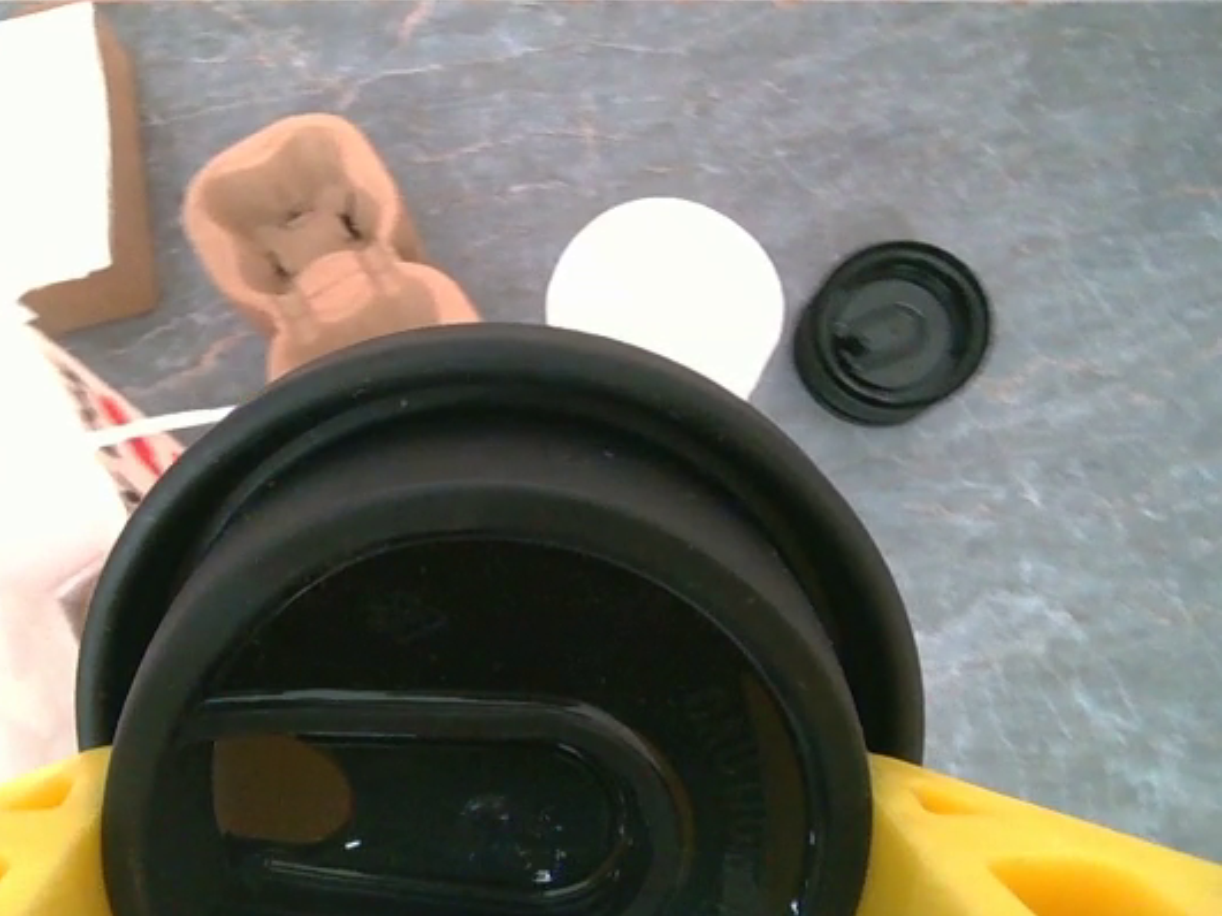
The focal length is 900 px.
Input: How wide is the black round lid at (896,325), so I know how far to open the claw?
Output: about 0.098 m
